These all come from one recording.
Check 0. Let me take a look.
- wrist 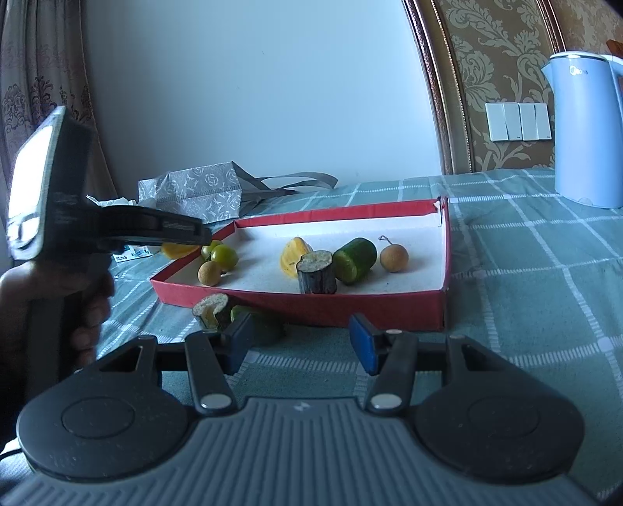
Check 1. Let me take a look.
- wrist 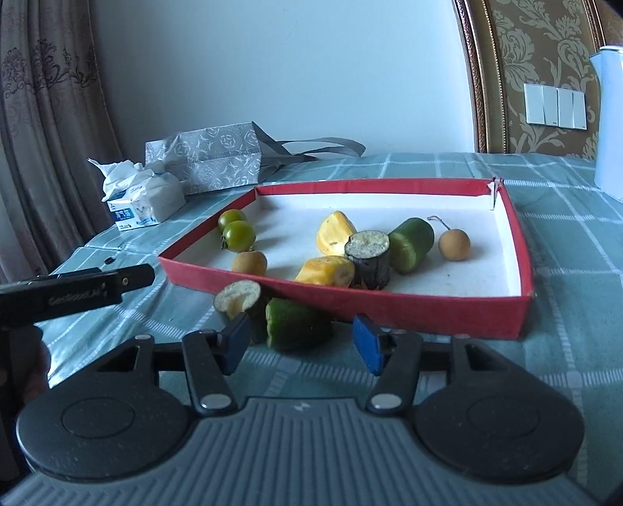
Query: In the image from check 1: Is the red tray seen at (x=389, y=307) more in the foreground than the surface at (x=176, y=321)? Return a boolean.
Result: true
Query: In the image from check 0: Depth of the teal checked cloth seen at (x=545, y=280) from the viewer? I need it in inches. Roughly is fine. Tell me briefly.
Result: Looks like 7 in.
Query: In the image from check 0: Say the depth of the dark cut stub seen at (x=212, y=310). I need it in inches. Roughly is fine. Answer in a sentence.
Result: It's 9 in away.
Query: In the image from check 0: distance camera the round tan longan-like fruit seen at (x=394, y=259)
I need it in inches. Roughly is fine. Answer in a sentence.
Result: The depth is 10 in.
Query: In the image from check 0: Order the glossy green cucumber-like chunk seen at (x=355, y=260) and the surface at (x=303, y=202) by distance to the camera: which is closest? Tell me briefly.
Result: Should be the glossy green cucumber-like chunk seen at (x=355, y=260).
